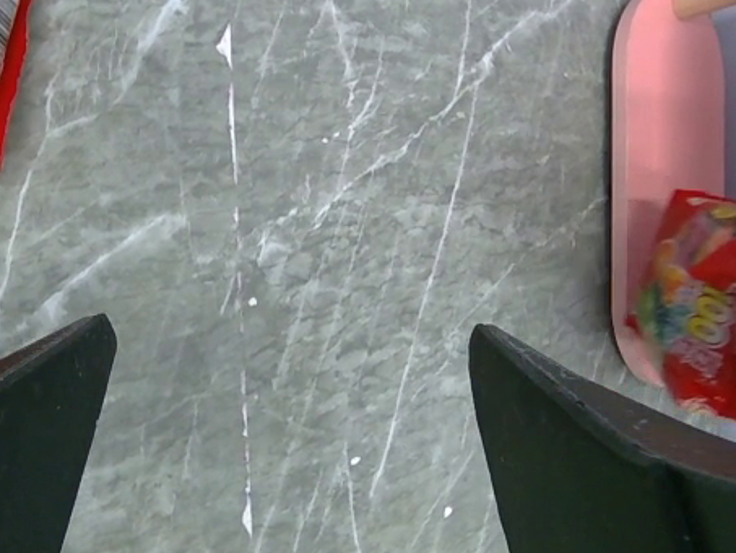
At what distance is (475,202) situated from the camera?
523 mm

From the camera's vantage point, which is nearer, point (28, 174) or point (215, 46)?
point (28, 174)

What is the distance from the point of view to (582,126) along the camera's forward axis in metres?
0.603

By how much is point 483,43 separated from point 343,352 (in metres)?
0.277

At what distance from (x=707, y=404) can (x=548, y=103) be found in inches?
10.87

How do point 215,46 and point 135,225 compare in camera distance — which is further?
point 215,46

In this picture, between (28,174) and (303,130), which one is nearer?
(28,174)

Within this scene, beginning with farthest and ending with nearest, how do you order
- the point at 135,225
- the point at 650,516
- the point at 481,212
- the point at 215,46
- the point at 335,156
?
1. the point at 481,212
2. the point at 335,156
3. the point at 215,46
4. the point at 135,225
5. the point at 650,516

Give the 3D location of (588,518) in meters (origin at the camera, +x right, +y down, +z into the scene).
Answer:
(0.030, 0.033, 0.090)

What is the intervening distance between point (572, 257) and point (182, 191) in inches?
14.80

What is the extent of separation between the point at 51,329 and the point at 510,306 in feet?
1.201

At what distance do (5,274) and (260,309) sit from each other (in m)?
0.153

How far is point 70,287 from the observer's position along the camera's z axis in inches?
13.35

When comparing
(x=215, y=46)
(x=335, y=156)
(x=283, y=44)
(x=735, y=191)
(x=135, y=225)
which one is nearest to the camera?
(x=135, y=225)

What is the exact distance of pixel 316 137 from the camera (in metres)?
0.430

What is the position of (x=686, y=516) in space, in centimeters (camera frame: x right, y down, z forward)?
(3.1, 2.4, 6.6)

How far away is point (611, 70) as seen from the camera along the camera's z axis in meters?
0.627

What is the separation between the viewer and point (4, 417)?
0.095 metres

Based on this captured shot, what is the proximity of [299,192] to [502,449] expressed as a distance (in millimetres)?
318

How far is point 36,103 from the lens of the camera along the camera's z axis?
0.324 meters

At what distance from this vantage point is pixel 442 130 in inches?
19.64

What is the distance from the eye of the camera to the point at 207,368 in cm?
38.9

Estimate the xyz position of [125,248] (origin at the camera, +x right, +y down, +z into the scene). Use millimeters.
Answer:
(-140, -16, 356)
